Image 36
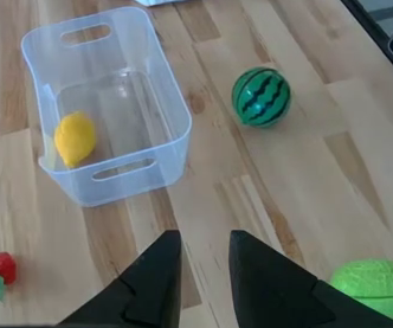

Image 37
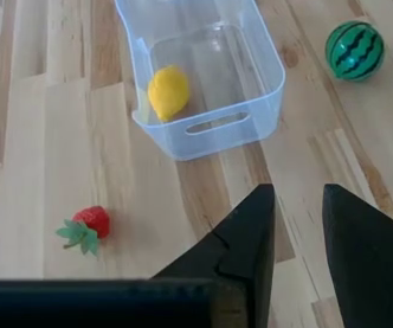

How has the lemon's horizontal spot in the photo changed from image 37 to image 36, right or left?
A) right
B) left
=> B)
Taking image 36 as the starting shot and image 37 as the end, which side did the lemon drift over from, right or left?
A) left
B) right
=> A)
